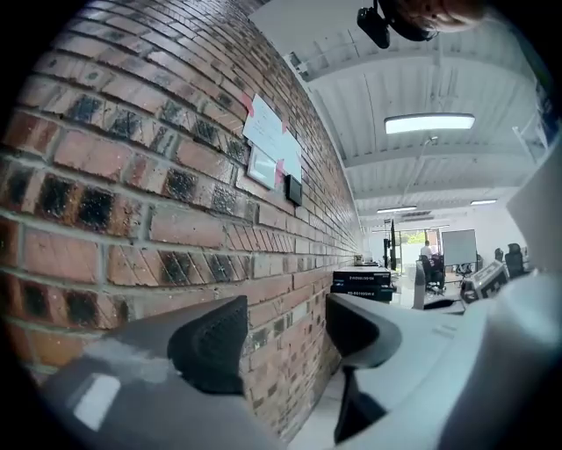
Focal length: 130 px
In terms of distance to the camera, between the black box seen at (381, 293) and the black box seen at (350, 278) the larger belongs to the black box seen at (350, 278).
